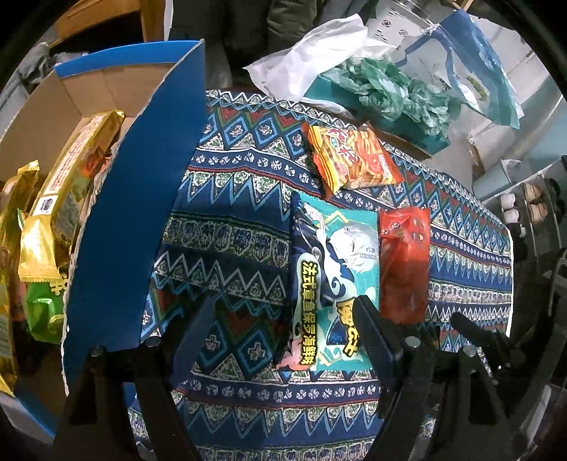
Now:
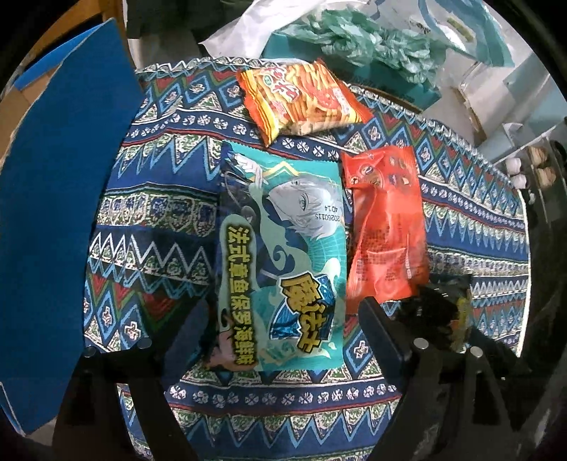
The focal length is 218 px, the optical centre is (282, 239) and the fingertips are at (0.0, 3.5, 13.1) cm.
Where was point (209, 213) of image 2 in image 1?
[284, 248]
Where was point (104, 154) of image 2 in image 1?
[172, 175]
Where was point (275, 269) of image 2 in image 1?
[333, 294]
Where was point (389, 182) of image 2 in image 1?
[411, 238]
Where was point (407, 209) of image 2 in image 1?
[420, 258]
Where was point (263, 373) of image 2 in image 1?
[312, 372]
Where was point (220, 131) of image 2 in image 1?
[290, 178]
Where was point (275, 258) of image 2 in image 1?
[333, 286]
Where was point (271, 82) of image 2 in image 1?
[337, 144]
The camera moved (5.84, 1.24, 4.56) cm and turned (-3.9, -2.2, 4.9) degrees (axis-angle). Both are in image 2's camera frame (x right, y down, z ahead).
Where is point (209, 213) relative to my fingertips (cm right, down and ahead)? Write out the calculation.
Same point in image 1: (284, 248)
Lens distortion: small
With the camera's turn undone = (284, 248) rotated by (3.9, 2.2, -4.9) degrees = (292, 233)
Disparity in x = 292 - 209 = 83 px
Pixels from centre = 292 - 282 = 10 px
Depth = (focal length * move right - pixels from centre * move ahead) / disparity = (218 * 5.84 - 10 * 4.56) / 83 = (1273.12 - 45.6) / 83 = 1227.52 / 83 = 14.8 cm
Right of the camera ~ -5.1 cm
Down from the camera ~ -1.8 cm
Offset = (right, down, depth) - fingertips = (-5.1, -1.8, 14.8) - (0.0, 3.5, 13.1) = (-5.1, -5.3, 1.7) cm
Would closing now pinch that exact spot? no
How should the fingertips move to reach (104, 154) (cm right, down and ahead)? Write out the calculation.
Same point in image 1: (172, 175)
Lens distortion: too large to triangulate
Estimated depth ~ 12.9 cm
Right of the camera ~ -15.2 cm
Down from the camera ~ -7.2 cm
Offset = (right, down, depth) - fingertips = (-15.2, -7.2, 12.9) - (0.0, 3.5, 13.1) = (-15.2, -10.7, -0.2) cm
Would closing now pinch that exact spot? no
